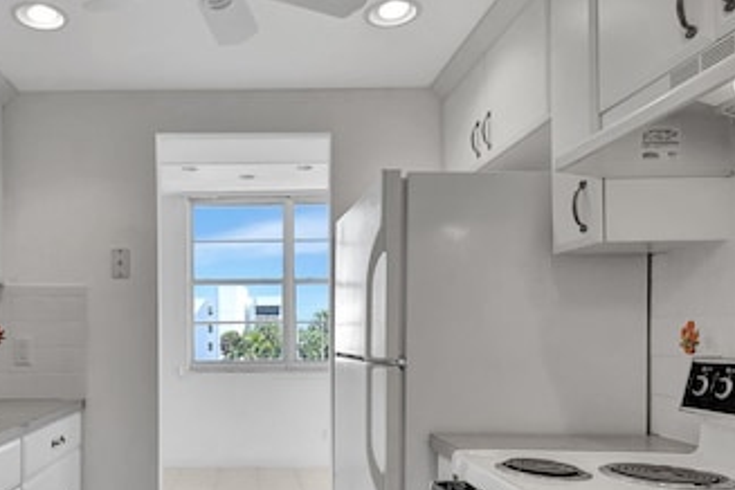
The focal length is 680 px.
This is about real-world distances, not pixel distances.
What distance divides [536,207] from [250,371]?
14.1 feet

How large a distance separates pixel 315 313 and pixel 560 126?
4346 mm

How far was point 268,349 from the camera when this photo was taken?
238 inches

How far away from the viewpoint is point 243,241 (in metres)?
6.17

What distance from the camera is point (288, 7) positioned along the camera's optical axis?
2.25 meters

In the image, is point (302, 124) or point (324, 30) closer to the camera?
point (324, 30)

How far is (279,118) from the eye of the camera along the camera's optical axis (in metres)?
2.98

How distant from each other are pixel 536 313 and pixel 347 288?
70cm

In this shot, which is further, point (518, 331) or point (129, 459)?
point (129, 459)

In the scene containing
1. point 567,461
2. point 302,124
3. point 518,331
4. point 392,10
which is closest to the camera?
point 567,461

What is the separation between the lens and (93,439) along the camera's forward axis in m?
2.63

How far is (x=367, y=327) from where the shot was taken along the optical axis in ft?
7.08

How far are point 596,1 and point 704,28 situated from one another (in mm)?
450

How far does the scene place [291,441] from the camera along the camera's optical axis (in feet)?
19.1

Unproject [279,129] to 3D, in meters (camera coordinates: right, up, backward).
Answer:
(-0.39, 0.48, -2.96)

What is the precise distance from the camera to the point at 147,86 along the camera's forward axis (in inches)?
112

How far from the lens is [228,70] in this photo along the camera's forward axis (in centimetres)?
273

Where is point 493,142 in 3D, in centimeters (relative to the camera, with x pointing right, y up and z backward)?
(40, 33, -252)

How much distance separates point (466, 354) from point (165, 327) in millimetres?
4420

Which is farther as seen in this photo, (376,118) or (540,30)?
(376,118)

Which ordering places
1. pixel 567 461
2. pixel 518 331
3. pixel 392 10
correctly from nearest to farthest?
1. pixel 567 461
2. pixel 518 331
3. pixel 392 10

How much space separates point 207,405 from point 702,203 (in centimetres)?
475

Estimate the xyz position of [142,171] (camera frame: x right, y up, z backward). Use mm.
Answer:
(-959, 313, -2834)
